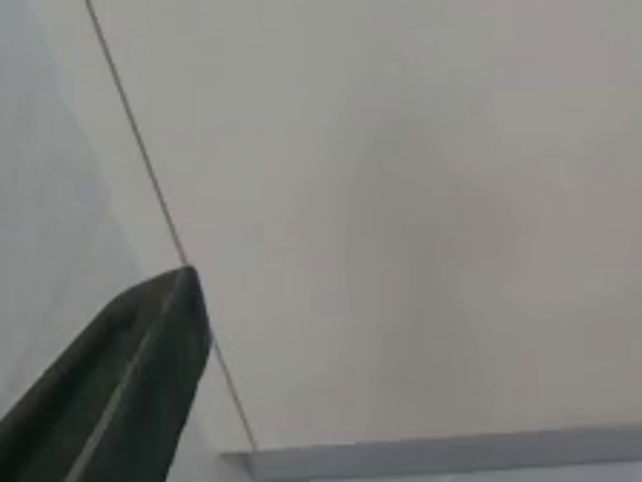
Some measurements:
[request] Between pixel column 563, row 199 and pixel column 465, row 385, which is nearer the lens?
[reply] Pixel column 563, row 199
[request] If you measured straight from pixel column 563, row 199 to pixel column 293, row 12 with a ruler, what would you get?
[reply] About 0.200m
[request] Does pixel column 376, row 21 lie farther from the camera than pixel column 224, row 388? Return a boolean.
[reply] False
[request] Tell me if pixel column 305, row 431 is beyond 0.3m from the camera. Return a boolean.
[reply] True
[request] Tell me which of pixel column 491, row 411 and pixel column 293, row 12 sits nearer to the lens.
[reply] Pixel column 293, row 12
